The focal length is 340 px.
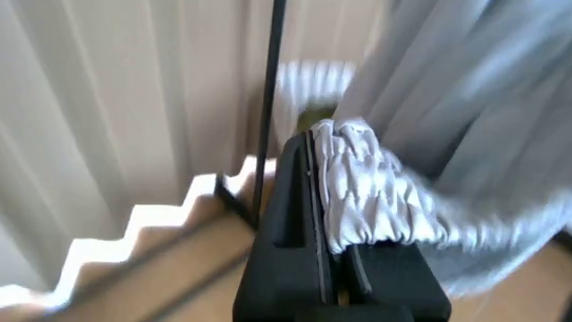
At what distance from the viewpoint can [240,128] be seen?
90.5 cm

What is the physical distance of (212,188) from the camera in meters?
0.991

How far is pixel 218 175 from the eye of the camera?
965 millimetres

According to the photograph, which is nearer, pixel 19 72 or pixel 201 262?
pixel 19 72

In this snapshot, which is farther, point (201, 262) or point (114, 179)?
point (201, 262)

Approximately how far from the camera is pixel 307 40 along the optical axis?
2.792 feet

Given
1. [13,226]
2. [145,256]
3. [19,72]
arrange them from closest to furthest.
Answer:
1. [19,72]
2. [13,226]
3. [145,256]

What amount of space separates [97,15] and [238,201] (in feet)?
2.240

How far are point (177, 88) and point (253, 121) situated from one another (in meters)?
0.272

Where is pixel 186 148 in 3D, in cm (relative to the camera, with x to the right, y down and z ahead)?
(-23.4, -2.9, 81.1)

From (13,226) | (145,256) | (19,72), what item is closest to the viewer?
(19,72)

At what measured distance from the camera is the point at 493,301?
0.994 m

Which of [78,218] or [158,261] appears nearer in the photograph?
[78,218]

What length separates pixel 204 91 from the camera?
2.425ft

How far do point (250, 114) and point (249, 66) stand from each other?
5.54 inches

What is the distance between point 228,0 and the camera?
64.2 cm

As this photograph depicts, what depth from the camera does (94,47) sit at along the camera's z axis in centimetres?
53.0

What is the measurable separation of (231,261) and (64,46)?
0.685 meters

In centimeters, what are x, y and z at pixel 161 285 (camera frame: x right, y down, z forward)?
(-33.0, 33.1, 91.0)

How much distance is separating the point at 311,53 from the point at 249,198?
1.593 feet

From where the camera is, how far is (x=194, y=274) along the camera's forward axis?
0.946 m

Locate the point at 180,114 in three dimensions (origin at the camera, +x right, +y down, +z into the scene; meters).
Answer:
(-0.226, -0.101, 0.736)

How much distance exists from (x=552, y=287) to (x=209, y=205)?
1104 mm
